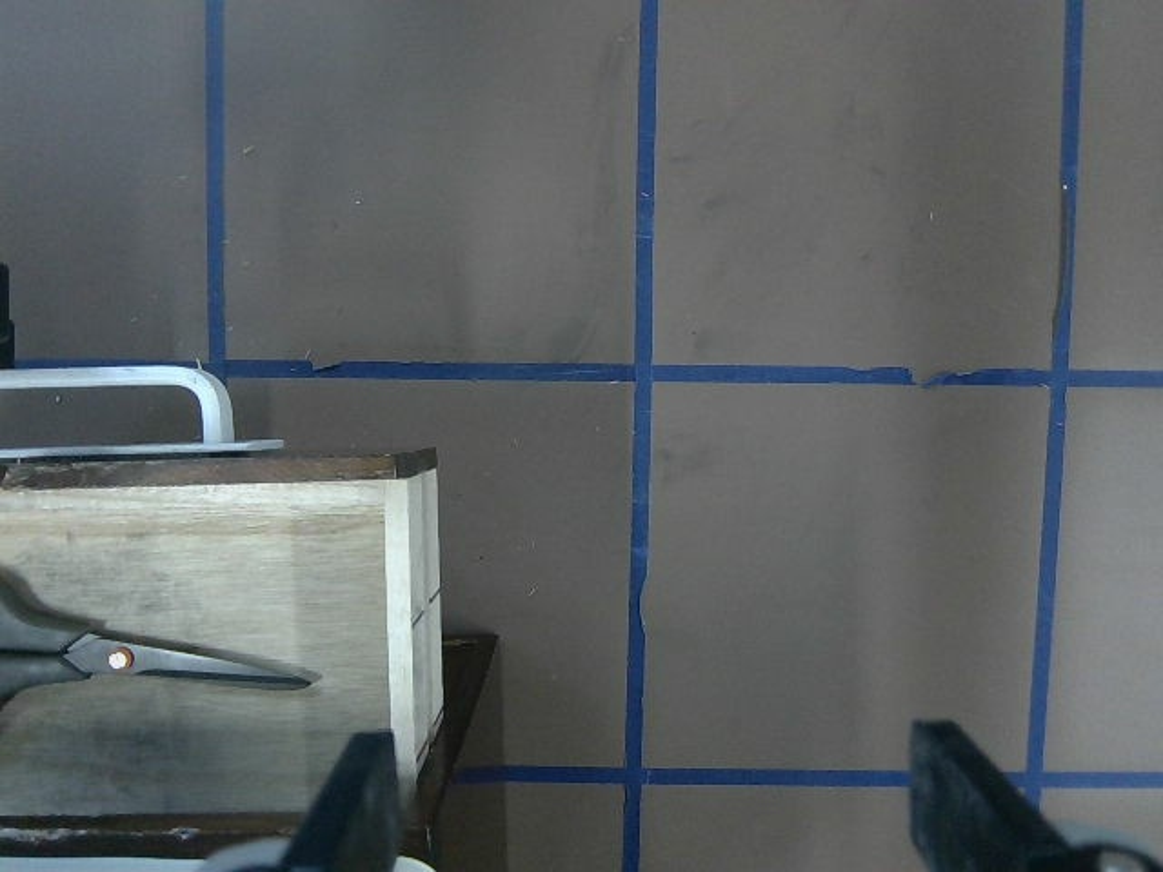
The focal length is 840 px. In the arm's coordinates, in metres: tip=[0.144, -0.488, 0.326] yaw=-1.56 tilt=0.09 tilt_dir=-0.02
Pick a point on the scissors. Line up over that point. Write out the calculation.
Scissors: pixel (46, 645)
Where the gripper would land: (610, 530)
Gap right in the picture ~ -0.241 m
Gap up in the picture ~ -0.026 m
Picture right, in the arm's axes = (cos(yaw), sin(yaw)) = (cos(-1.56), sin(-1.56)) = (0.011, -1.000)
Picture up, in the arm's axes = (-sin(yaw), cos(yaw)) = (1.000, 0.011)
Move = gap right * picture right + gap up * picture up = -0.241 * (0.011, -1.000) + (-0.026) * (1.000, 0.011) = (-0.029, 0.241) m
Goal = tip + move = (0.144, -0.488) + (-0.029, 0.241) = (0.115, -0.247) m
Distance to move = sqrt((-0.029)**2 + 0.241**2) = 0.243 m
Lined up before moving (within 0.02 m)? 0.243 >= 0.02, so no
